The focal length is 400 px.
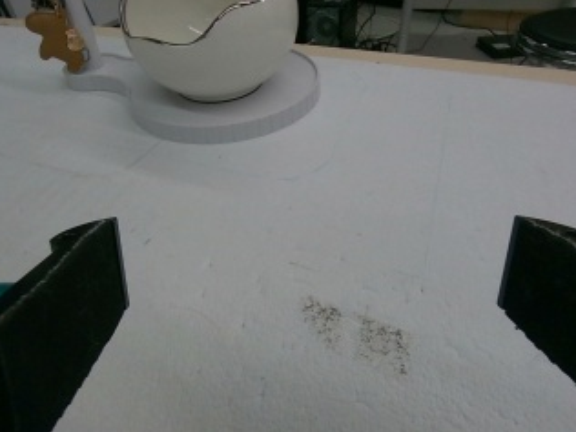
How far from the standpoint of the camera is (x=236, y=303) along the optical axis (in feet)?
0.631

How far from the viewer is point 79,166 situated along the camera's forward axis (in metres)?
0.280

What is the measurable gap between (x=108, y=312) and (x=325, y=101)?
0.290 metres

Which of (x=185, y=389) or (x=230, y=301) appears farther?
(x=230, y=301)

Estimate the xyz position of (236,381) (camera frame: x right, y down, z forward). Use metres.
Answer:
(-0.022, 0.069, 0.164)

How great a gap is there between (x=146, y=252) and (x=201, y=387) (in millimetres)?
86

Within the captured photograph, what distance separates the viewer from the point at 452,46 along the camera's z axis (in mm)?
2064

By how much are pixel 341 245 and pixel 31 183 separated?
0.217 meters

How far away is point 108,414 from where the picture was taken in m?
0.154

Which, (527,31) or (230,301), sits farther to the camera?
(527,31)

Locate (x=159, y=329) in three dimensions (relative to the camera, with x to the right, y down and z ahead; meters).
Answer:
(-0.060, 0.053, 0.183)

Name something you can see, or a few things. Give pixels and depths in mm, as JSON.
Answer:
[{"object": "white bowl", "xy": [206, 39], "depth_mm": 253}]

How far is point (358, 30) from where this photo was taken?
211.8 centimetres

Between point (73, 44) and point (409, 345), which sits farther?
point (73, 44)

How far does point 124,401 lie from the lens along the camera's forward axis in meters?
0.158

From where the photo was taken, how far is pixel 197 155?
0.935 feet

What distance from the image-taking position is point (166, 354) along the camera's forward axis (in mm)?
173

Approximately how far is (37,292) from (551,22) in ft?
4.018
